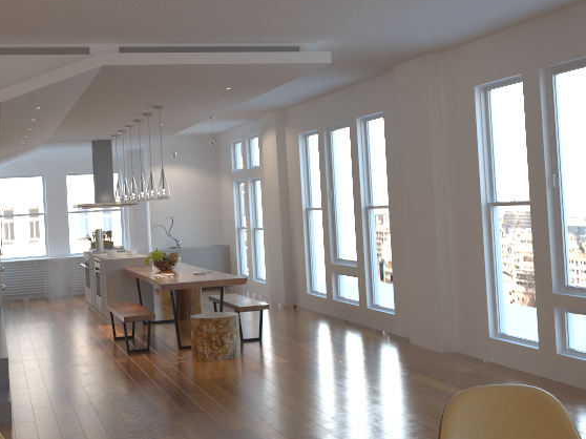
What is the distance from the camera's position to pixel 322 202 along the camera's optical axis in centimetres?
1166

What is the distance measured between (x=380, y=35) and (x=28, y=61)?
2.70 m

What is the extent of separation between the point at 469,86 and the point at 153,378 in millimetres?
3674

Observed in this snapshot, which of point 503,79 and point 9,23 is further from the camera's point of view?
point 503,79

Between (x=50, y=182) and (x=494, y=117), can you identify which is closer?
(x=494, y=117)

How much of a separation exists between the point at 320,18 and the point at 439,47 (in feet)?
6.42

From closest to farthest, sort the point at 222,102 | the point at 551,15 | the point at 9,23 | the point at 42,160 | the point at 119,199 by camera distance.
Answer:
the point at 9,23
the point at 551,15
the point at 222,102
the point at 119,199
the point at 42,160

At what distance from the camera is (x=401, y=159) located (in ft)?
29.8

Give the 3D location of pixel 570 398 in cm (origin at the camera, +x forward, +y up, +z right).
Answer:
(646, -122, 189)

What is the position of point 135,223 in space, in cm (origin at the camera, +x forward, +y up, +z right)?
(1670, -6, -283)

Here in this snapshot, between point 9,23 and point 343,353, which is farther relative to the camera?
point 343,353

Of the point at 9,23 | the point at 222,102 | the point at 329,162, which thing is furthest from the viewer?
the point at 329,162

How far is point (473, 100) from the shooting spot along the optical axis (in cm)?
795

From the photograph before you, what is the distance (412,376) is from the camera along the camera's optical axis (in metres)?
7.50

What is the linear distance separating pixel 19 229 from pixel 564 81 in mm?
11683

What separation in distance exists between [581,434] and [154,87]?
15.3 feet

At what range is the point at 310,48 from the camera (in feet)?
24.4

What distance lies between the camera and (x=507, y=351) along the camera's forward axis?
25.2 ft

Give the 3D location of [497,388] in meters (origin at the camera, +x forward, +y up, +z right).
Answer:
(3.43, -0.61, 0.74)

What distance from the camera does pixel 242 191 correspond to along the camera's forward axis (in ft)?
51.8

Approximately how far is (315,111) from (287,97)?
1.97 ft

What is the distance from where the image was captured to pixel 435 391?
690cm

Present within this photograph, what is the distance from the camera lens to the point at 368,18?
6.55m
